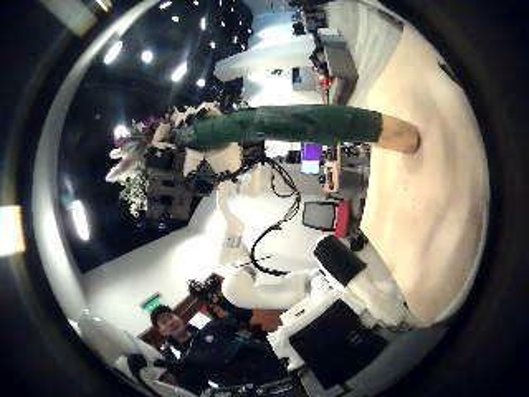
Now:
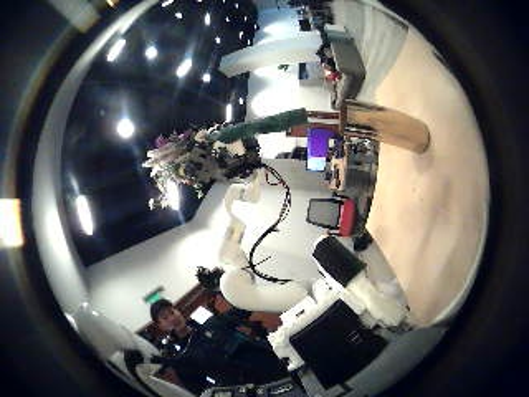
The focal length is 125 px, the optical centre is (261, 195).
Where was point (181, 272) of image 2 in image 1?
[178, 277]
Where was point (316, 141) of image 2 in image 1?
[310, 146]
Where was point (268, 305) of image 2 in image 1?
[268, 304]
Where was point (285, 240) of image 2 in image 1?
[281, 243]
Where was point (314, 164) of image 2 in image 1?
[308, 168]
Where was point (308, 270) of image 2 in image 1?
[305, 272]
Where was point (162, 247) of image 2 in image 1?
[159, 252]
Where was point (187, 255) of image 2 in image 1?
[185, 260]
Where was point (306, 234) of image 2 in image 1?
[304, 235]
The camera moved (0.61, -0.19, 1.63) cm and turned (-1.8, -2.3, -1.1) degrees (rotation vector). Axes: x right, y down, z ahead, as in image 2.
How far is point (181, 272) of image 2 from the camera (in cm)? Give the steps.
Match in image 1: (178, 277)
Lens distortion: too large to triangulate
Depth by eye ≈ 147.5 cm
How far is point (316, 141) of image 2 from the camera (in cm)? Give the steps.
Match in image 1: (310, 146)
Lens distortion: too large to triangulate
Depth by eye ≈ 173.9 cm
